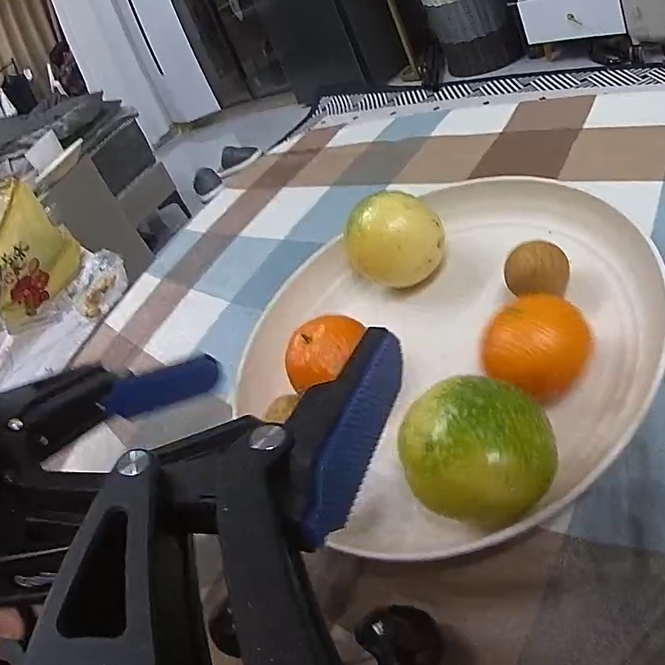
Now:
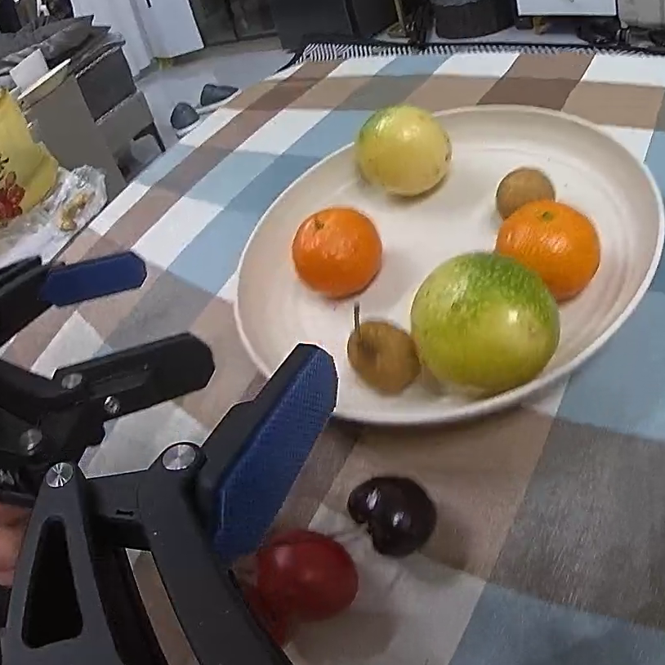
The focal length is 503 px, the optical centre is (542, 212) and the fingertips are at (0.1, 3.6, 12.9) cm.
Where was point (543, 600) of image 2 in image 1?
out of view
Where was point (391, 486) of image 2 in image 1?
[397, 618]
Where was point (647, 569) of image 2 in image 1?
out of view
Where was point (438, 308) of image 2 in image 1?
[415, 447]
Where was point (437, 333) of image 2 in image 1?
[418, 474]
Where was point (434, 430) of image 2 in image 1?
[437, 565]
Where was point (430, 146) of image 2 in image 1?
[419, 236]
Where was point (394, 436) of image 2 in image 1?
[398, 569]
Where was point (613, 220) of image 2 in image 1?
[620, 300]
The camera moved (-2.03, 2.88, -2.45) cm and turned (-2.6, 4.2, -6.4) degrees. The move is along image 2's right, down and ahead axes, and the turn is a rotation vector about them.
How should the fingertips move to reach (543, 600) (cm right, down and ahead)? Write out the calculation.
In image 1: out of view, so can't triangulate
Depth ~ 12.5 cm
Right of the camera ~ 0.0 cm
Down from the camera ~ 12.4 cm
Offset = (right, down, depth) - fingertips = (0.0, 12.4, 12.5) - (0.1, 3.6, 12.9) = (-0.1, 8.8, -0.4) cm
Would the fingertips close on that exact spot? no
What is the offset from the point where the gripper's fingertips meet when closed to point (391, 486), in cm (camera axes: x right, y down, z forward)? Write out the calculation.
In image 1: (397, 618)
Lens distortion: too large to triangulate
Depth ~ 14.1 cm
Right of the camera ~ -5.0 cm
Down from the camera ~ 9.0 cm
Offset = (right, down, depth) - fingertips = (-5.0, 9.0, 14.1) - (0.1, 3.6, 12.9) = (-5.1, 5.4, 1.2) cm
Would the fingertips close on that exact spot? no
